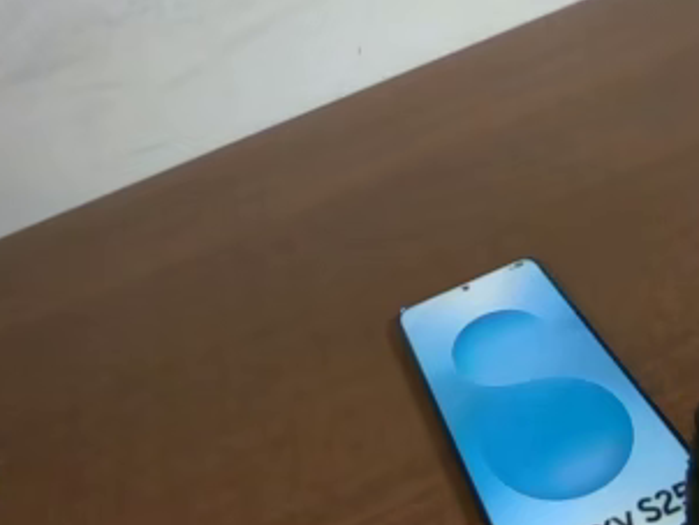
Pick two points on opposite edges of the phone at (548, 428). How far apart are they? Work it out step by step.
Real size ≈ 7.4 cm
Opposite edges: (463, 467), (638, 389)
Size in the image = √((638 − 463)² + (467 − 389)²) = 192 px
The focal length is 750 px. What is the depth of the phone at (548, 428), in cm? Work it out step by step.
Depth = focal length × real size / size in the image = 750 × 7.4 / 192 = 28.9 cm
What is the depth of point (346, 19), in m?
0.612
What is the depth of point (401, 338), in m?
0.367
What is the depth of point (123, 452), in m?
0.362
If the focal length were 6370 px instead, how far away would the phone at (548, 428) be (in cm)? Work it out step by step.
Depth = focal length × real size / size in the image = 6370 × 7.4 / 192 = 245.5 cm
